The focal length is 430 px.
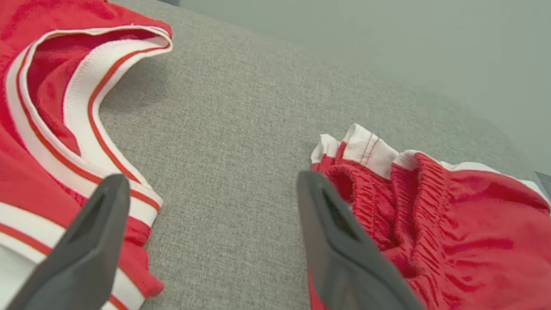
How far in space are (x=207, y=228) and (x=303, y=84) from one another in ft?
0.56

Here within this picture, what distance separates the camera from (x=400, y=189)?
0.27 metres

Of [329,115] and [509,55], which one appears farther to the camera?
[509,55]

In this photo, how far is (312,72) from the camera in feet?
1.22

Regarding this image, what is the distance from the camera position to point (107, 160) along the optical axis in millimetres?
213

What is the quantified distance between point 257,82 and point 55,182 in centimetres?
17.9

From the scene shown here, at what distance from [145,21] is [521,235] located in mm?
263

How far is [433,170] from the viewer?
10.11 inches

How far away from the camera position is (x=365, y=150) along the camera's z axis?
11.06 inches

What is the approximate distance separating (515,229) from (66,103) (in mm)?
271

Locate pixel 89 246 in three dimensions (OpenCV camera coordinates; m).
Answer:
(-0.036, 0.018, 0.078)

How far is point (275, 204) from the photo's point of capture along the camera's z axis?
0.827 feet

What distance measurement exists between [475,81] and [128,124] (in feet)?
2.03

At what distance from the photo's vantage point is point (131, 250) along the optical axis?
0.19 m

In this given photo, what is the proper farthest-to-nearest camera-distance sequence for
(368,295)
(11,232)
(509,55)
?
(509,55)
(11,232)
(368,295)

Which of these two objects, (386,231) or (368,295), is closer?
(368,295)

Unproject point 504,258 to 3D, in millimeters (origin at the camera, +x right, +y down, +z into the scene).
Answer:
(122, 56, 252)

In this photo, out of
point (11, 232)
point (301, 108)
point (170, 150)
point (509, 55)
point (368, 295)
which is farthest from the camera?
point (509, 55)

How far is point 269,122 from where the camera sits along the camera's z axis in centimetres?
30.0

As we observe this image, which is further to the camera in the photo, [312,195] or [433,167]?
[433,167]

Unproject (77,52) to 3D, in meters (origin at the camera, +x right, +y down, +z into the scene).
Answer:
(-0.116, -0.060, 0.234)

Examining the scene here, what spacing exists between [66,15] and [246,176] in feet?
0.50

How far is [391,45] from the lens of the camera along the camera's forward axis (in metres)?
0.67
